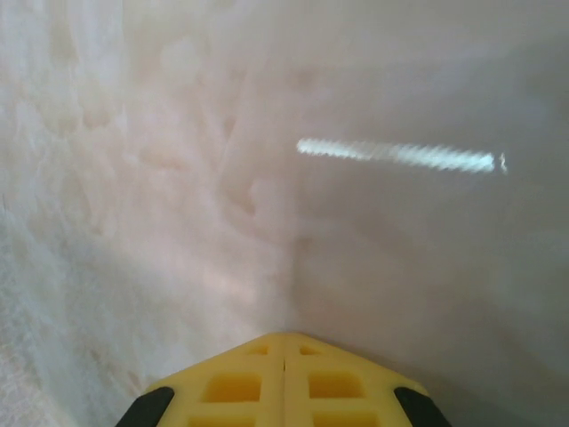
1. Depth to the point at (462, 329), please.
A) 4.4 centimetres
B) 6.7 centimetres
B
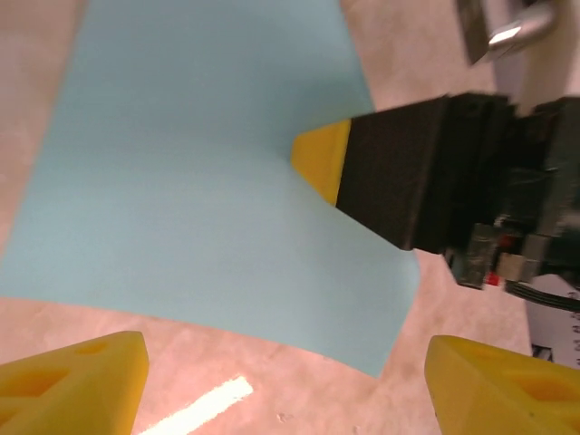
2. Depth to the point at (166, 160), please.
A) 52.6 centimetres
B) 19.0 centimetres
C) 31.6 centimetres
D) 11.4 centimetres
B
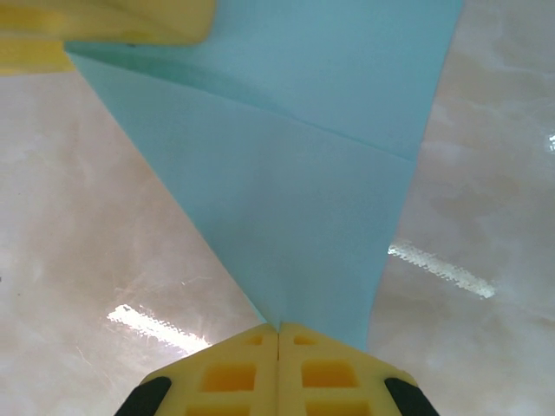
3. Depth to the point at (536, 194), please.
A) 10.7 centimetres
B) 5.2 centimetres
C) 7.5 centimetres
A
